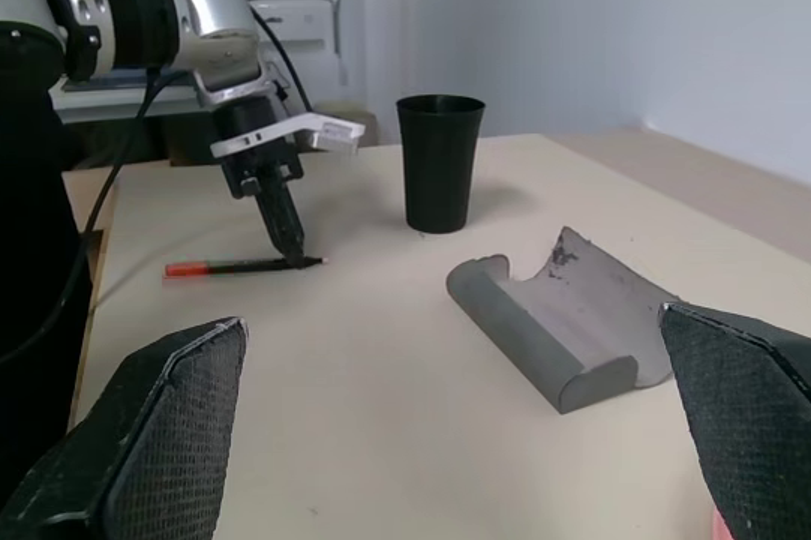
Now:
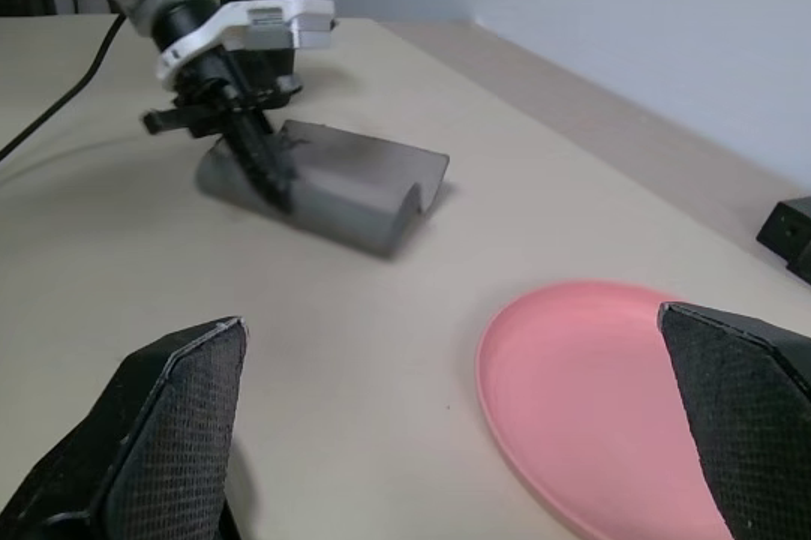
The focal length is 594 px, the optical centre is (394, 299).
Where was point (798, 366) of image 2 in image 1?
on the gripper
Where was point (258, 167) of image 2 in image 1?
moved
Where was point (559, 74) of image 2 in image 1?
[750, 171]
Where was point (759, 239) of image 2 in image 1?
out of view
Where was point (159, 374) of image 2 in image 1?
on the gripper
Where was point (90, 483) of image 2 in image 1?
on the gripper
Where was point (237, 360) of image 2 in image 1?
on the gripper
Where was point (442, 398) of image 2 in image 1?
out of view
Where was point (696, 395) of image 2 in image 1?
on the gripper
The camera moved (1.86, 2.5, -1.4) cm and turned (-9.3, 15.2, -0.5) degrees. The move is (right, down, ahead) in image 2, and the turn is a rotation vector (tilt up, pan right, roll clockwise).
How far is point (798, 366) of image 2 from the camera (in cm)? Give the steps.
In image 1: it moves with the camera, so can't triangulate
Estimated depth ≈ 7.0 cm
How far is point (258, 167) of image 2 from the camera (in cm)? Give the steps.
In image 1: it moved, so can't triangulate
Estimated depth ≈ 38.5 cm
